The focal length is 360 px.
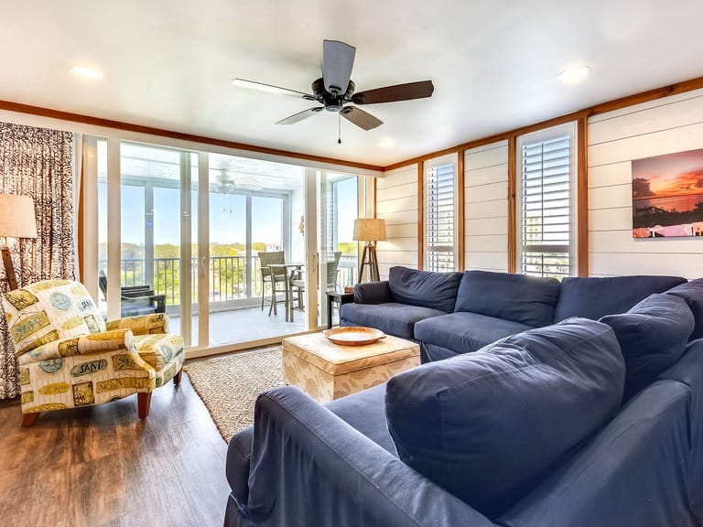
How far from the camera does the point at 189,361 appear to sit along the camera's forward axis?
379 centimetres

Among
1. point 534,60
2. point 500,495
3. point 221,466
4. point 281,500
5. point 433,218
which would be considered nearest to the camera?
point 500,495

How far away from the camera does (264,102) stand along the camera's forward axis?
9.73ft

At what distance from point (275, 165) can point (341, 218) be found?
1213mm

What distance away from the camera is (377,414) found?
1.44 m

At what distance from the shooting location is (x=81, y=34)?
2.04 metres

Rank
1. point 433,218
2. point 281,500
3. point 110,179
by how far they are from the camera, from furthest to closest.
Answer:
point 433,218
point 110,179
point 281,500

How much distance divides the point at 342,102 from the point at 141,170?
2.43 m

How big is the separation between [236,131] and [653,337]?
3703 mm

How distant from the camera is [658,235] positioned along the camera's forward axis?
2.81 meters

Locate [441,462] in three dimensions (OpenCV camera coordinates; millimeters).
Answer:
(175, 386, 692)

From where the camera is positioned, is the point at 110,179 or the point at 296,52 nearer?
the point at 296,52

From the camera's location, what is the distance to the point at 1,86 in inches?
104

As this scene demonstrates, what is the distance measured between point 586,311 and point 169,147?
4.16 meters

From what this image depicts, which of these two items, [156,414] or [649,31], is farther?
[156,414]

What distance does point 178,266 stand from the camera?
12.8 ft

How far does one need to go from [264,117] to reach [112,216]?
5.82 ft

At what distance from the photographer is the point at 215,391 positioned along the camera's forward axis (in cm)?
296

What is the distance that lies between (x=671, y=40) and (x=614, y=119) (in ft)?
3.17

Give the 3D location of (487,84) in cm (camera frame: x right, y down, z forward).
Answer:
(104, -136, 272)

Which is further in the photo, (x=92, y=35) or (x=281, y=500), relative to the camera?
(x=92, y=35)

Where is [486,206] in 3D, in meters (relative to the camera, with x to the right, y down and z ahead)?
(1.52, -0.64, 4.02)

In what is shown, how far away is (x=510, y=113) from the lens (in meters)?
3.32
